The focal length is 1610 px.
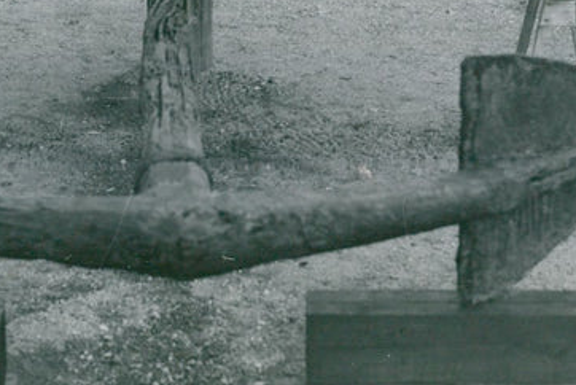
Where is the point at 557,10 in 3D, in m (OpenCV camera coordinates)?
(0.87, -0.59, 5.24)

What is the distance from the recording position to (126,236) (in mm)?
2832

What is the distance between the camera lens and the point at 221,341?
163 inches

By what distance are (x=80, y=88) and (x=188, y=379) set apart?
9.01ft

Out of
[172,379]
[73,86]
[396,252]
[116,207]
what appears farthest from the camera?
[73,86]

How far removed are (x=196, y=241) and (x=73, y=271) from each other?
1.83 m

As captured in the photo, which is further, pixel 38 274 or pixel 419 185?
pixel 38 274

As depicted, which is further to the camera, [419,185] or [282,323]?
[282,323]

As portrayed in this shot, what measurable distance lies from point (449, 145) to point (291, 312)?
64.2 inches

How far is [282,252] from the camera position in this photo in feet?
9.53

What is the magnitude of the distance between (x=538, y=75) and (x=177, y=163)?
783 millimetres

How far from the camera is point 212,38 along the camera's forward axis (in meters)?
6.76

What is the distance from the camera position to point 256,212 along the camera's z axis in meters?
2.85

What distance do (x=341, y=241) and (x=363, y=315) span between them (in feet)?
1.70

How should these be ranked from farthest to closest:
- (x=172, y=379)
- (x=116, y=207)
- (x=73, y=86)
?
(x=73, y=86), (x=172, y=379), (x=116, y=207)

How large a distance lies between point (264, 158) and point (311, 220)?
273cm

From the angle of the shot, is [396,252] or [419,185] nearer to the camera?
[419,185]

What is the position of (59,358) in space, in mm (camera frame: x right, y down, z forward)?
(-570, 416, 4032)

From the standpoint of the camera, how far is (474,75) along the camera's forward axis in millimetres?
3317

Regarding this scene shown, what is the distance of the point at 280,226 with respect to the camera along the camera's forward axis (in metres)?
2.87

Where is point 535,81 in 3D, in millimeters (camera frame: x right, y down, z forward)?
(508, -228, 3340)

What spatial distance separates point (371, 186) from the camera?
9.79ft

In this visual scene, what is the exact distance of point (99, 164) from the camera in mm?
5574
